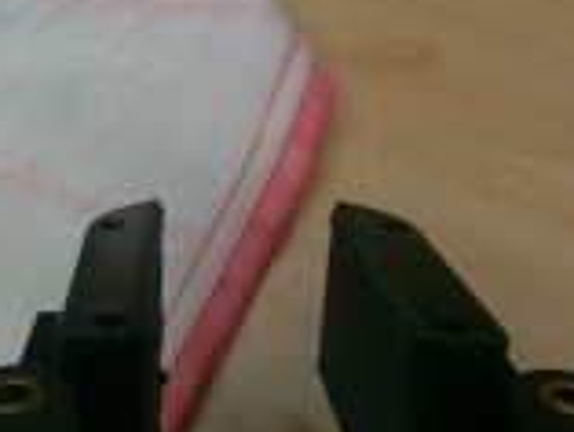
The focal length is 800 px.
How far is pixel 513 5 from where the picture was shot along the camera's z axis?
182 mm

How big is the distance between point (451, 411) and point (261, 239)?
0.072 m

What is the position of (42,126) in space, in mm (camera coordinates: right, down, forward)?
(-50, -18, 157)

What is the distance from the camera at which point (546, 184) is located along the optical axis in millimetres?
157

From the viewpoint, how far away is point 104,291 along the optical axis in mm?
81

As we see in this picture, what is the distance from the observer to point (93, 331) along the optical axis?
0.241 ft

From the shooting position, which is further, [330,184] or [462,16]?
[462,16]

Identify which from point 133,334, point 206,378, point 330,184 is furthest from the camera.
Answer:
point 330,184

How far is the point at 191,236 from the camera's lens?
0.145 m

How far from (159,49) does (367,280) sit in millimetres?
97

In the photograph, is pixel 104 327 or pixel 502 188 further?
pixel 502 188

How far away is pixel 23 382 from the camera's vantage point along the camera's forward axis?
71 mm

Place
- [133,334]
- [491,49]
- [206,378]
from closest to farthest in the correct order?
1. [133,334]
2. [206,378]
3. [491,49]

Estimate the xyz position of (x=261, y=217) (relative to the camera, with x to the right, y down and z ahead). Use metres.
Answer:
(-0.005, 0.000, 0.149)

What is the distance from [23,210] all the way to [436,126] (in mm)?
82

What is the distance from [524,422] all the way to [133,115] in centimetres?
10.9

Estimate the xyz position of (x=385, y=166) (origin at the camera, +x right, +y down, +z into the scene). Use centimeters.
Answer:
(1.8, -0.9, 15.7)

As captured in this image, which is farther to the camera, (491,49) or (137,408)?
(491,49)

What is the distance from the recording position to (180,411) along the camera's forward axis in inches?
5.02

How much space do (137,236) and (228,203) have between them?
57mm

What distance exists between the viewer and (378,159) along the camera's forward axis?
0.157 metres

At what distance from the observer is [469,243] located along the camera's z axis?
149 millimetres

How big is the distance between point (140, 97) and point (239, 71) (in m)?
0.021
